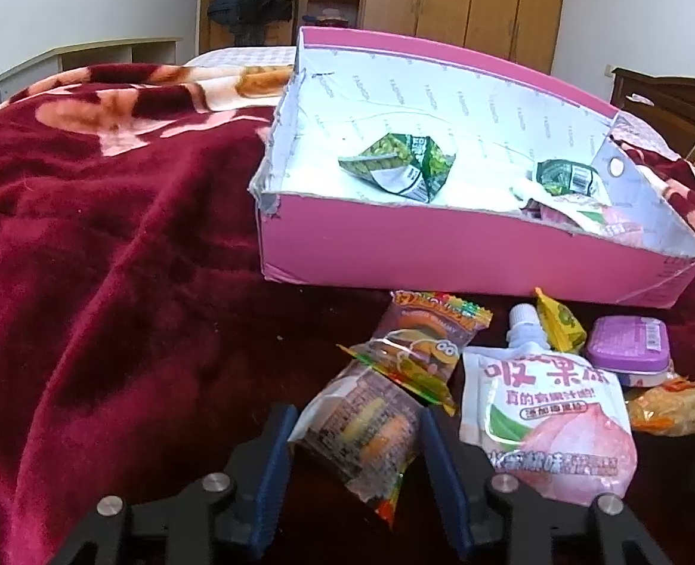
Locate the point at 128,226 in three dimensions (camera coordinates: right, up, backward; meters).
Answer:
(-0.110, 0.031, -0.160)

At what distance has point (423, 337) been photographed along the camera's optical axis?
13.9cm

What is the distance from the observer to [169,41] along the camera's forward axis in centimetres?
152.6

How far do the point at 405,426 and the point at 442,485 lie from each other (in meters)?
0.029

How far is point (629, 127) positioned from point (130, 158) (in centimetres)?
163.5

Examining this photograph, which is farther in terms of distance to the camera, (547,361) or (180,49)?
(180,49)

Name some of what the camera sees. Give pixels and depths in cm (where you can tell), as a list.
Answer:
- red blanket (72,268): 13.6 cm
- yellow candy (559,320): 15.5 cm
- corn-coloured wafer packet (680,406)
- burger gummy packet (424,346): 13.5 cm
- open pink box (431,251): 14.7 cm
- pink peach pouch (543,423): 10.0 cm

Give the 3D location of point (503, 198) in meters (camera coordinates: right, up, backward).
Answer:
(0.109, 0.061, -0.237)

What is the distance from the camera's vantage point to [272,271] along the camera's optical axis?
0.507 ft

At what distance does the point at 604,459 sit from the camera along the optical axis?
8.9 cm

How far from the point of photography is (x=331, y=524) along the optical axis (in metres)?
0.093

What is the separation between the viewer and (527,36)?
7.301 ft

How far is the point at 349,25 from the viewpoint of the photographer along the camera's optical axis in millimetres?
2498

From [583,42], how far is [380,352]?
3.102 m

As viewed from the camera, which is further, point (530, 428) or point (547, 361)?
point (547, 361)

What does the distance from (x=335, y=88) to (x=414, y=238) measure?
0.551 feet

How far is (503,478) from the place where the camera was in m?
0.071

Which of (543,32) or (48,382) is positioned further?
(543,32)
